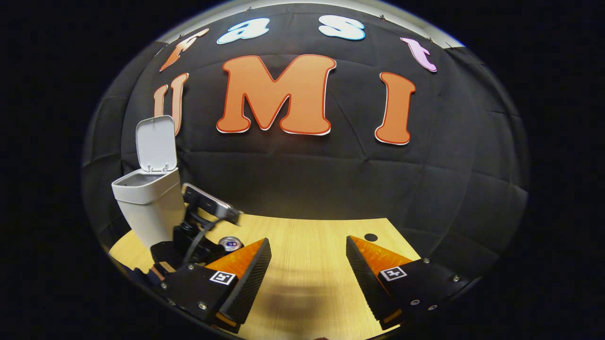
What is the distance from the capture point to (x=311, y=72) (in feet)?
1.235

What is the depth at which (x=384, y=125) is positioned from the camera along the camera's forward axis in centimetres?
45.2

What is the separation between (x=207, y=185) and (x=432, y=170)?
3.317ft

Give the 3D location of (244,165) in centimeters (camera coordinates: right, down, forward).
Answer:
(-20.8, -3.7, 50.8)

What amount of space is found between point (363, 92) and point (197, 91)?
0.587 metres

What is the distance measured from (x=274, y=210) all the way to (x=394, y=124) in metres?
0.611

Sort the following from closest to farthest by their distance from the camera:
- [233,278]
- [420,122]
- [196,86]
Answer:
[233,278] < [196,86] < [420,122]

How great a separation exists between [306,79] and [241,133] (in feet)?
0.956

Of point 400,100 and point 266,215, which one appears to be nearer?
point 400,100

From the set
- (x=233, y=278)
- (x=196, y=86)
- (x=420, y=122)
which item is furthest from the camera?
(x=420, y=122)

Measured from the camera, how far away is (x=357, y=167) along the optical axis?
1.713 feet

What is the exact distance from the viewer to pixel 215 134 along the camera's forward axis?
45.0 centimetres

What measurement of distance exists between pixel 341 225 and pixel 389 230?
0.746 ft

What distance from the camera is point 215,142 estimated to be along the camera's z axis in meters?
0.462

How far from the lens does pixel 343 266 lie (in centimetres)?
39.9

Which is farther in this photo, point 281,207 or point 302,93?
point 281,207

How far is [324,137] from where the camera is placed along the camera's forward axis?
47.5 cm

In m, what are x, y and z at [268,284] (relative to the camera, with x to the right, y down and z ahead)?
(-0.101, 0.362, 0.315)

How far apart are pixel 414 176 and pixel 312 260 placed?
56.9 cm

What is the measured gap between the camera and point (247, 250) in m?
0.116

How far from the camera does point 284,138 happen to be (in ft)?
1.553

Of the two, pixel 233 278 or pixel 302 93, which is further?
pixel 302 93

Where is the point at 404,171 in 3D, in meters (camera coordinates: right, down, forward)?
(0.420, -0.012, 0.529)
